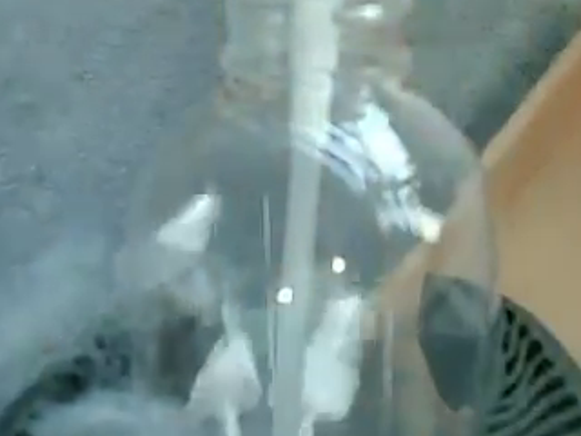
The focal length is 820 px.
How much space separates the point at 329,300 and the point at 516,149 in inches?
7.29

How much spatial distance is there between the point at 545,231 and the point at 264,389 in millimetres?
206

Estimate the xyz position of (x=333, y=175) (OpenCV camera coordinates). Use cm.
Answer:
(0.4, -0.4, 8.4)

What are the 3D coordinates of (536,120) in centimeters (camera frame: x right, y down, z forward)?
(7.9, -3.1, 25.8)

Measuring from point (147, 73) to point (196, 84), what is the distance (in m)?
0.022

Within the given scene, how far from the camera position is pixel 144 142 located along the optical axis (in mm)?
316

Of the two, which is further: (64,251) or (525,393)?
(64,251)

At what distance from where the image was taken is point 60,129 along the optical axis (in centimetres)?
32.4

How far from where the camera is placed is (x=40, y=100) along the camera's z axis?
33.3 cm

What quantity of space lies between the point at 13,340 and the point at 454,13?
205 millimetres

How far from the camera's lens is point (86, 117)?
0.326m

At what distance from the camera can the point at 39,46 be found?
1.143ft

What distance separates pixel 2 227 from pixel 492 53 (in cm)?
19.5

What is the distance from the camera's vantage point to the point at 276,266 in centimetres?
8.6

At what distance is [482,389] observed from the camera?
9.5 cm

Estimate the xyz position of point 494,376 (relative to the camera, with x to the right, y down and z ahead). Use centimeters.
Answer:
(2.4, 1.8, 9.6)

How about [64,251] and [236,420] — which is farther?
[64,251]

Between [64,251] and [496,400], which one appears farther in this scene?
[64,251]

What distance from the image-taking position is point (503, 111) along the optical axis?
0.988ft

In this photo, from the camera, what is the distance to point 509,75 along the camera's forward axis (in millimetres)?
309

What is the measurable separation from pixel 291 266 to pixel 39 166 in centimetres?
25.0
